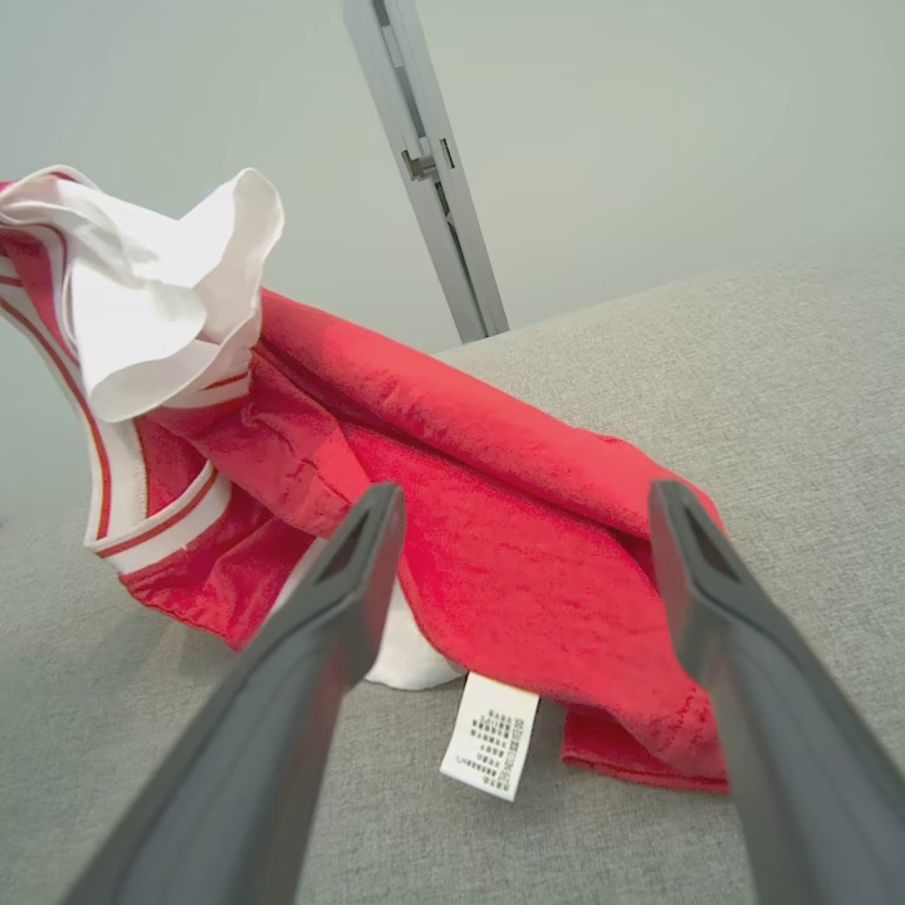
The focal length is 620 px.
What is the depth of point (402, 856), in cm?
20.4
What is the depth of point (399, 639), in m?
0.249
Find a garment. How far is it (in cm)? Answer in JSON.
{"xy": [311, 410], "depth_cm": 23.7}
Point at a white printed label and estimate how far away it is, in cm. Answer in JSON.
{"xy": [484, 758], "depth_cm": 19.8}
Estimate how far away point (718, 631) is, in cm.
8.1
